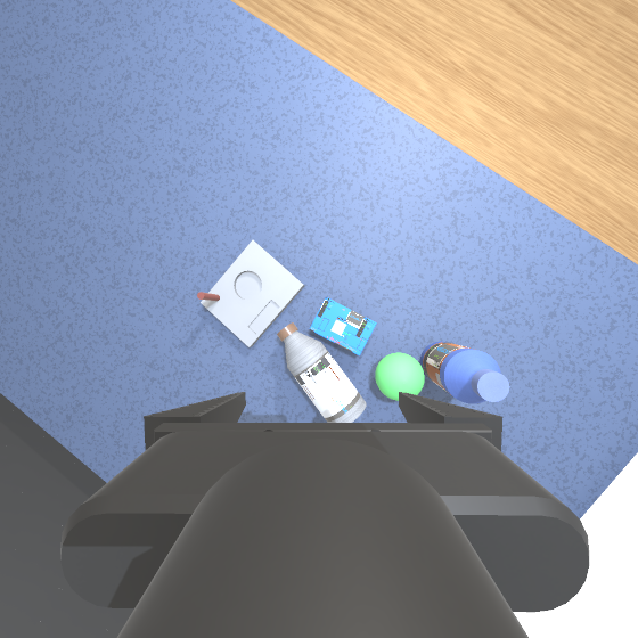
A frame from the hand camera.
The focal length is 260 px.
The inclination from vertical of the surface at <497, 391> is 90 deg.
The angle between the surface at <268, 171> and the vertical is 90 deg.
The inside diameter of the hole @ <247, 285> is 46 mm.
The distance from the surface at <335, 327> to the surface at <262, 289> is 128 mm.
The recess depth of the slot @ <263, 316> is 3 mm.
